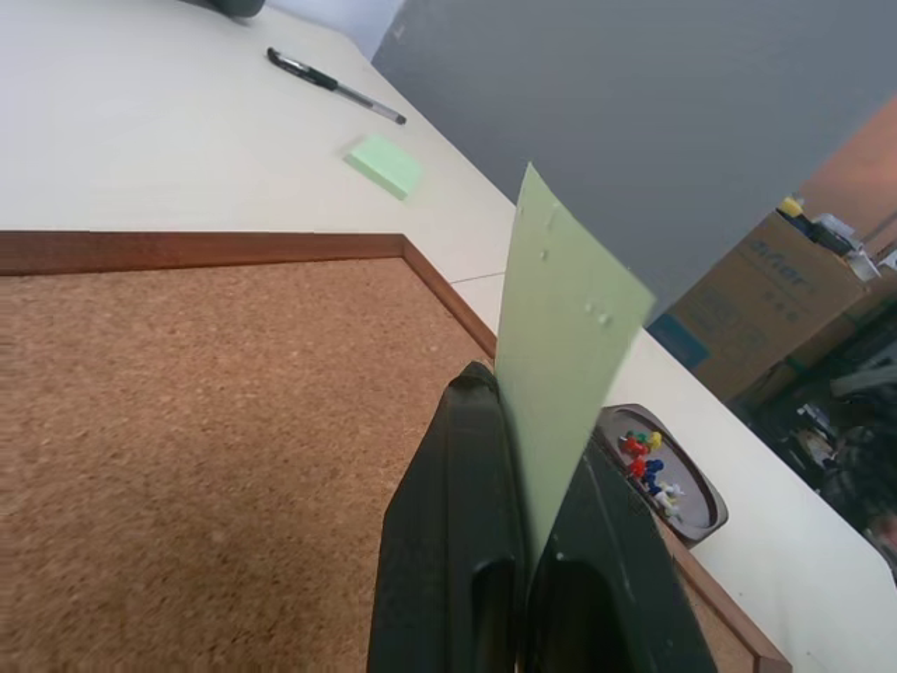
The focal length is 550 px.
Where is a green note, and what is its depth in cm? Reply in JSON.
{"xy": [575, 309], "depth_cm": 6.5}
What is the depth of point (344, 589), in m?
0.151
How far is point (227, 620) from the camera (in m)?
0.128
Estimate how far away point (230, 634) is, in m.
0.126
